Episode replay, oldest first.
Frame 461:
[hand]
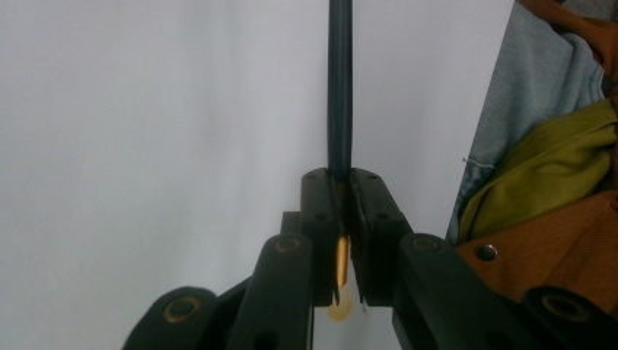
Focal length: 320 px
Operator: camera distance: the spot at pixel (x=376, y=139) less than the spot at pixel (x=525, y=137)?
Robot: Yes
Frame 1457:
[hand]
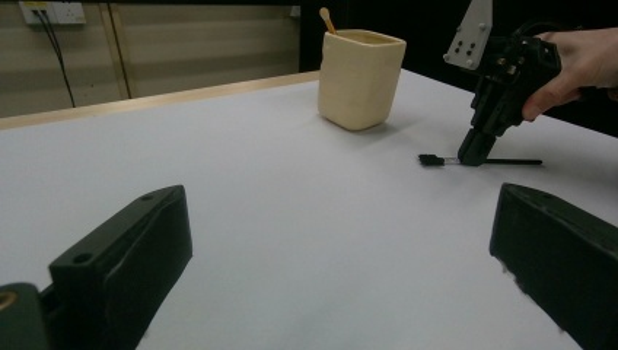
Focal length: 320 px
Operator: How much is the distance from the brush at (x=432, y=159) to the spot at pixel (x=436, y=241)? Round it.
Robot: 13 cm
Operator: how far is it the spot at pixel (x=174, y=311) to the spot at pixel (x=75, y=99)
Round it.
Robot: 143 cm
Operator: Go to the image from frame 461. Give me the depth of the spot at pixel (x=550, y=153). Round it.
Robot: 22 cm
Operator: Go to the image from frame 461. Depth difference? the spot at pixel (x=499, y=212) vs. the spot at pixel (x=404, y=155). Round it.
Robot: 7 cm
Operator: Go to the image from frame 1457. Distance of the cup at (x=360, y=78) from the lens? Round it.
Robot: 37 cm
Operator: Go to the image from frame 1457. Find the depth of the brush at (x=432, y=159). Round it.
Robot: 37 cm
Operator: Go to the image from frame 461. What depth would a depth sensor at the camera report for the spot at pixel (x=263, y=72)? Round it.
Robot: 16 cm
